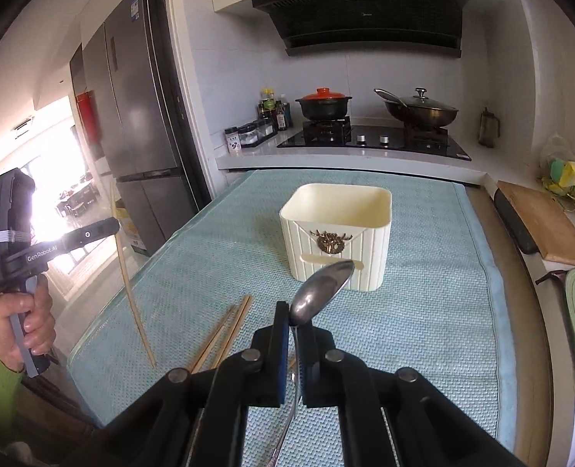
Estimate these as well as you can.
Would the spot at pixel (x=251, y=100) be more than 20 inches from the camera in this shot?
yes
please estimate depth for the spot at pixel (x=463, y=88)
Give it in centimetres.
77.9 centimetres
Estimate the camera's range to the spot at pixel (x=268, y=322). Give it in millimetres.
344 millimetres
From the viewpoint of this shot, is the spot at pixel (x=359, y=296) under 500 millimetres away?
yes
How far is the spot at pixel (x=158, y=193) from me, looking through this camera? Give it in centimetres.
118.0 centimetres
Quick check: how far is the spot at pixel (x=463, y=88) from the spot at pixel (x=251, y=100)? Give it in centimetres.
112.8 centimetres
